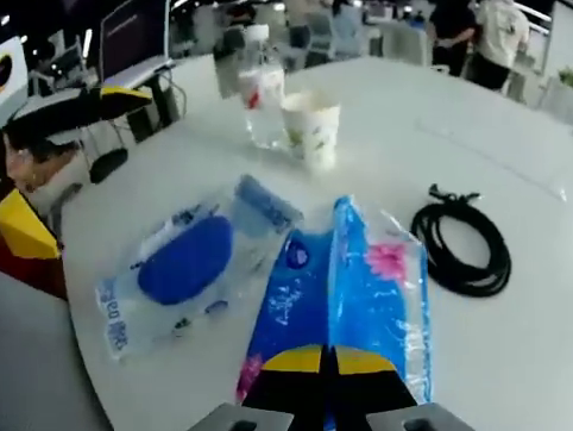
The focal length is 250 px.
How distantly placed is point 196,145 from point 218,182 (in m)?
0.14

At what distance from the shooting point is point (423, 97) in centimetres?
48.5

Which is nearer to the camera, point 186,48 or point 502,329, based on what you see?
point 502,329

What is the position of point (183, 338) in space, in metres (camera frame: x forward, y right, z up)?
(0.175, -0.087, -0.095)

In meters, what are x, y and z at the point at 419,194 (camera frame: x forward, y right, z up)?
(0.251, 0.145, 0.025)

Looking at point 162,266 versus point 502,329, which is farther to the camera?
point 162,266

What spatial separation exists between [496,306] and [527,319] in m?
0.04

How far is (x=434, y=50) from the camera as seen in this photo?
166.1 cm

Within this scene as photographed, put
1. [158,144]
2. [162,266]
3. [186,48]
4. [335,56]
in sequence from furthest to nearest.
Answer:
[186,48]
[335,56]
[158,144]
[162,266]

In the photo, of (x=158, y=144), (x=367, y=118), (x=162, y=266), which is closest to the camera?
(x=162, y=266)

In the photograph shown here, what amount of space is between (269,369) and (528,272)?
25.5 cm

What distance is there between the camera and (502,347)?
0.12 m

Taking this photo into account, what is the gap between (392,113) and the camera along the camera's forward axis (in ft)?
1.36

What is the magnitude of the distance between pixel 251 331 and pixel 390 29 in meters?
2.79

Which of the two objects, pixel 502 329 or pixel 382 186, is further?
pixel 382 186

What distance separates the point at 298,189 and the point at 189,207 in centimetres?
13.1

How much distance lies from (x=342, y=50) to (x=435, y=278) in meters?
2.78

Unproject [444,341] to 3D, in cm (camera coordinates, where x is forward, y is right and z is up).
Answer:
(14.0, 11.2, -9.1)

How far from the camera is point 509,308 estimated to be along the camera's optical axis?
0.460 feet

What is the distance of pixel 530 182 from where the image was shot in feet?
0.81

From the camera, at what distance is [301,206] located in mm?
261

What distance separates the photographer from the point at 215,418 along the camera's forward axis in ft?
0.17

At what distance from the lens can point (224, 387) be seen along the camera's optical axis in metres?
0.14
